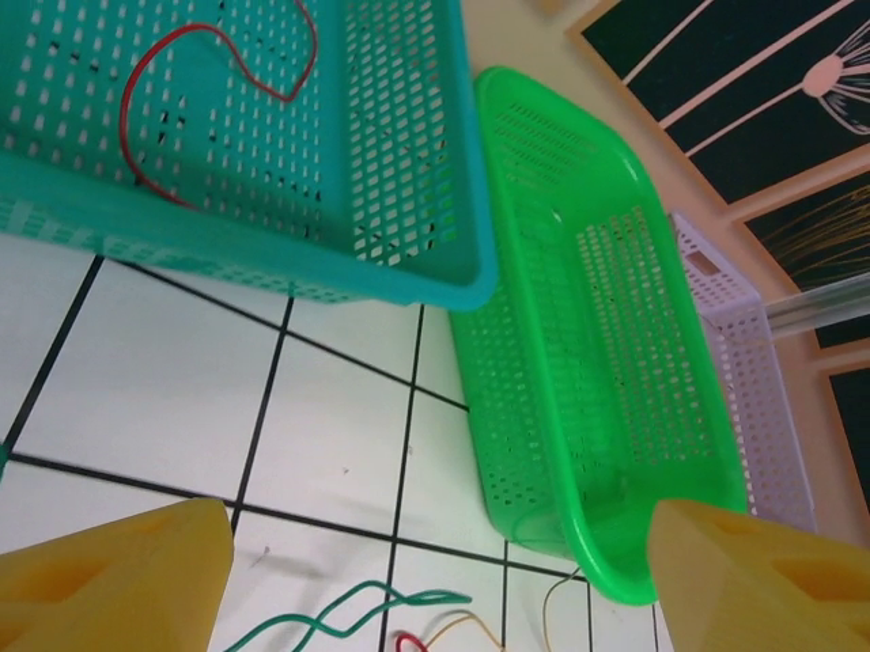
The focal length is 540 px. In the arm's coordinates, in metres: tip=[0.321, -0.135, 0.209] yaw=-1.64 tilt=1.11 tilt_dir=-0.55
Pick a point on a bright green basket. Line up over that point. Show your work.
Bright green basket: at (600, 417)
Spot straight below the gripper: (113, 562)
Offset right in the picture ≈ 0.385 m
Offset up in the picture ≈ 0.138 m
Picture right, in the arm's axes = (cos(yaw), sin(yaw)) = (cos(-1.64), sin(-1.64)) = (-0.069, -0.998)
Picture up, in the arm's axes = (-sin(yaw), cos(yaw)) = (0.998, -0.069)
Move = offset right · picture right + offset up · picture up = 0.385 · (-0.069, -0.998) + 0.138 · (0.998, -0.069) = (0.111, -0.394) m
Goal = tip + move = (0.321, -0.135) + (0.111, -0.394) = (0.432, -0.529) m
Length of the move = √(0.111² + (-0.394)²) = 0.409 m
Already lined up (within 0.02 m)? 0.409 ≥ 0.02, so no
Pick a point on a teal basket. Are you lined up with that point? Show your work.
Teal basket: at (343, 193)
Spot straight below the gripper: (113, 562)
Offset right in the picture ≈ 0.085 m
Offset up in the picture ≈ 0.235 m
Picture right, in the arm's axes = (cos(yaw), sin(yaw)) = (cos(-1.64), sin(-1.64)) = (-0.069, -0.998)
Picture up, in the arm's axes = (-sin(yaw), cos(yaw)) = (0.998, -0.069)
Move = offset right · picture right + offset up · picture up = 0.085 · (-0.069, -0.998) + 0.235 · (0.998, -0.069) = (0.229, -0.101) m
Goal = tip + move = (0.321, -0.135) + (0.229, -0.101) = (0.550, -0.236) m
Length of the move = √(0.229² + (-0.101)²) = 0.250 m
Lined up (within 0.02 m)? 0.250 ≥ 0.02, so no
